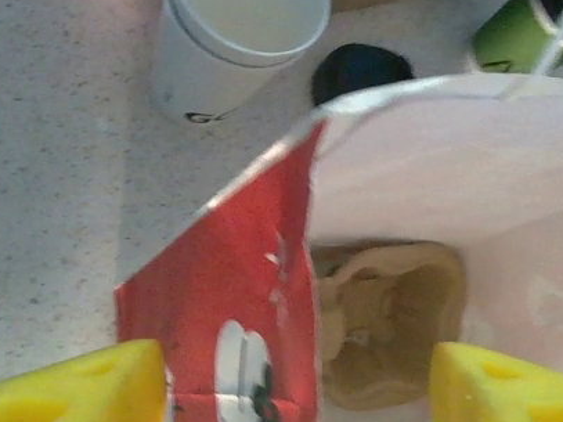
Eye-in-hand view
> If the plain white paper cup and the black lid swapped places, which one would move leftward in the picture, the black lid or the plain white paper cup?
the black lid
> If the arm adds an item to the right end of the row formed by the black lid and the plain white paper cup, which one does it go next to, the plain white paper cup or the black lid?
the black lid
